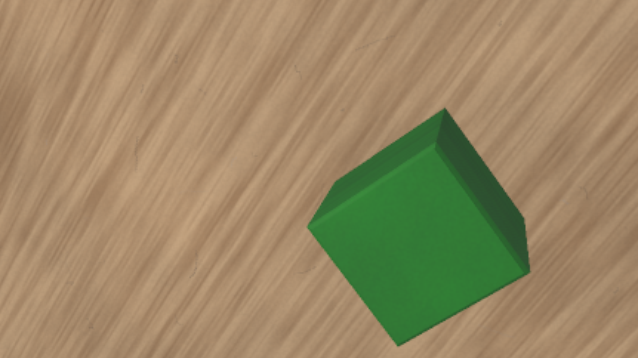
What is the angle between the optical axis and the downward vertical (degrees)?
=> Approximately 22 deg.
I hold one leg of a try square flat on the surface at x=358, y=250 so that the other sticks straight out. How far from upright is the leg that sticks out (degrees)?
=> Approximately 0 deg.
